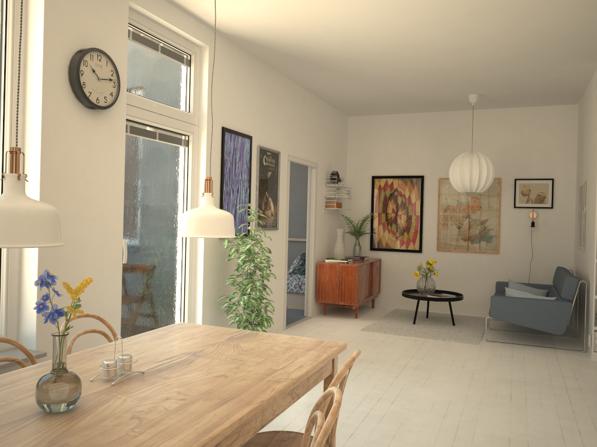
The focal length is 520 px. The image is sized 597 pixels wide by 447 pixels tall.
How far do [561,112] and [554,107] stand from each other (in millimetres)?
103

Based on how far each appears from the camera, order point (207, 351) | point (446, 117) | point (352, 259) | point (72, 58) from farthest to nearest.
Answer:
1. point (446, 117)
2. point (352, 259)
3. point (72, 58)
4. point (207, 351)

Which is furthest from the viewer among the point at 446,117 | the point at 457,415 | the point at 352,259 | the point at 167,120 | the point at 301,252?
the point at 301,252

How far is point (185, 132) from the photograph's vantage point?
4269 mm

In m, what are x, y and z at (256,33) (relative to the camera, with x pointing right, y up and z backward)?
(-0.37, 1.62, -4.48)

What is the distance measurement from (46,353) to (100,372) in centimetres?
130

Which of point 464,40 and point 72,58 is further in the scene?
point 464,40

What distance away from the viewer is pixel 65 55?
3.01 meters

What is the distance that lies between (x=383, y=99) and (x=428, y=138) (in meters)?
1.12

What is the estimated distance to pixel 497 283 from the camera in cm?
694

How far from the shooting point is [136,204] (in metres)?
3.79

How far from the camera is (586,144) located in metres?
5.84

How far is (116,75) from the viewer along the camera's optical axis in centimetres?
331

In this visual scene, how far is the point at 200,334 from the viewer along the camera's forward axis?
7.81 ft

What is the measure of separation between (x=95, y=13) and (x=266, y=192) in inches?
102

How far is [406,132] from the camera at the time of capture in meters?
7.67

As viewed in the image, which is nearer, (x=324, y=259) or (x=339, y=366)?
(x=339, y=366)

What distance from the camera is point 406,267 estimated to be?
7.66 meters

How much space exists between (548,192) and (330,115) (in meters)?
3.12

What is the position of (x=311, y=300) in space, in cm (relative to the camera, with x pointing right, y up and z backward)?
(16, -106, -678)

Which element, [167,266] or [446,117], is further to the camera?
[446,117]

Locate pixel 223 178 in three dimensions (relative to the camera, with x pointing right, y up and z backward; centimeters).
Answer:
(-67, 37, -463)

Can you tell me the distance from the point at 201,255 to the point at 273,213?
4.53ft
